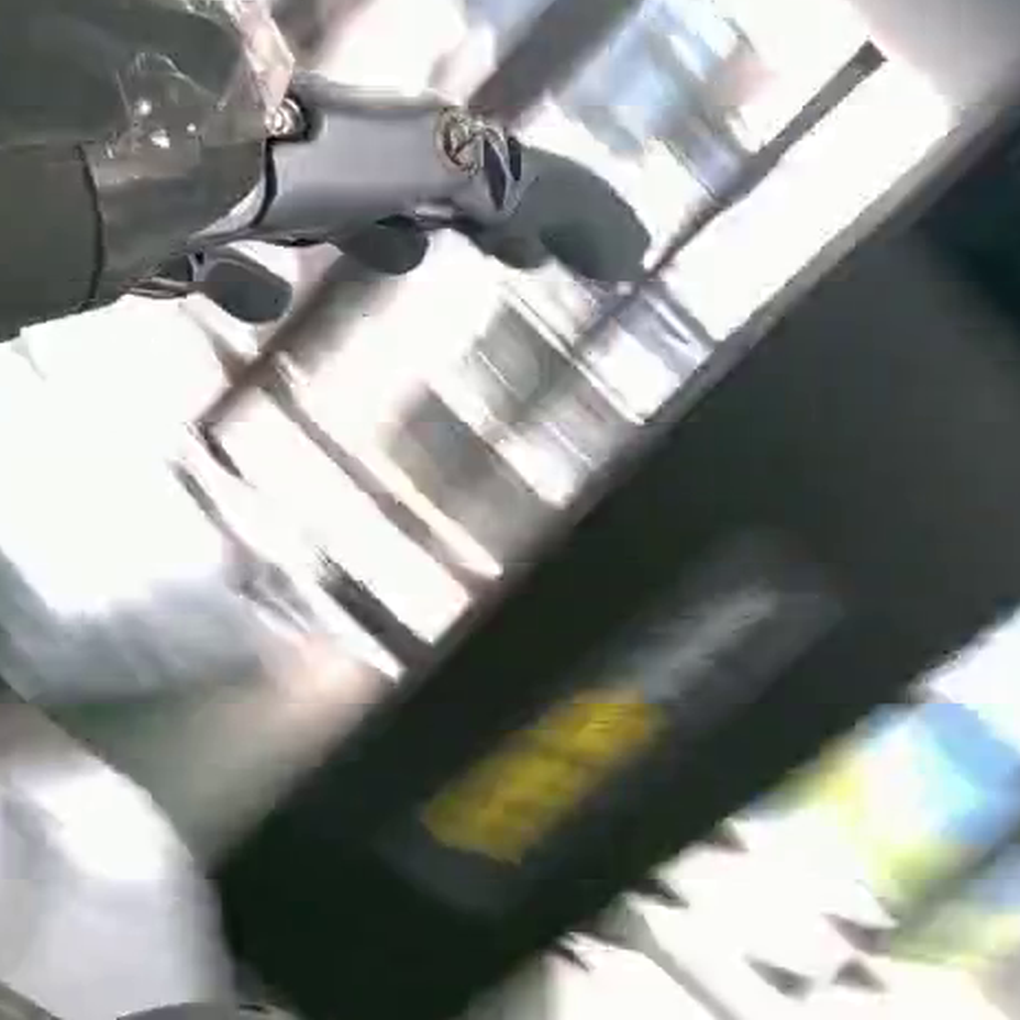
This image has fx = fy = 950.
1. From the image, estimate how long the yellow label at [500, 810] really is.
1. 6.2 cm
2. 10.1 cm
2. 10.1 cm
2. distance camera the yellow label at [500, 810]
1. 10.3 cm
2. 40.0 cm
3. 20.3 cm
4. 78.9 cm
2. 40.0 cm
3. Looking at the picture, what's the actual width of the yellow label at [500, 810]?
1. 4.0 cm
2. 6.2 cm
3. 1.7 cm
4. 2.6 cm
1. 4.0 cm
